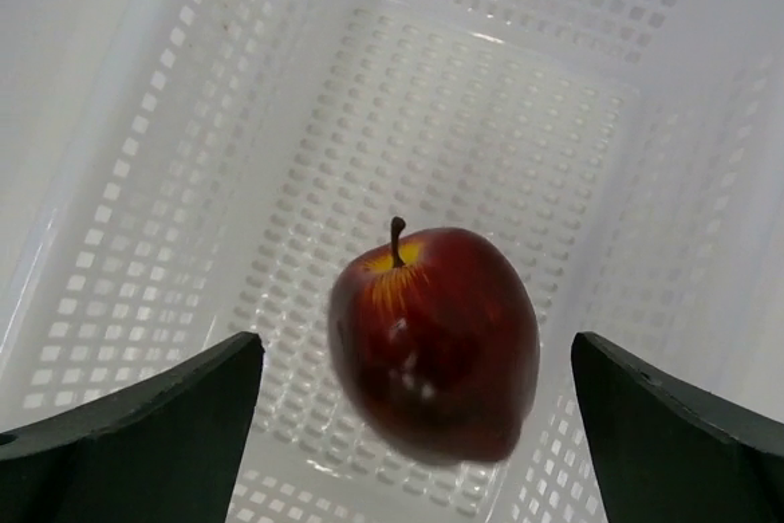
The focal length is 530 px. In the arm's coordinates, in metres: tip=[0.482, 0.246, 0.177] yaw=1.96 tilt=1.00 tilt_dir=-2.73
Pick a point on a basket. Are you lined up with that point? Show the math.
Basket: pixel (597, 106)
Where the gripper would land if lowered vertically: (427, 340)
Gap right in the picture ≈ 0.095 m
Gap up in the picture ≈ 0.132 m
Picture right, in the arm's axes = (cos(yaw), sin(yaw)) = (cos(1.96), sin(1.96)) = (-0.379, 0.925)
Picture up, in the arm's axes = (-sin(yaw), cos(yaw)) = (-0.925, -0.379)
Move = gap right × picture right + gap up × picture up = 0.095 × (-0.379, 0.925) + 0.132 × (-0.925, -0.379) = (-0.158, 0.038) m
Goal = tip + move = (0.482, 0.246) + (-0.158, 0.038) = (0.324, 0.284) m
Distance to move = √((-0.158)² + 0.038²) = 0.163 m
Lined up (within 0.02 m)? 0.163 ≥ 0.02, so no
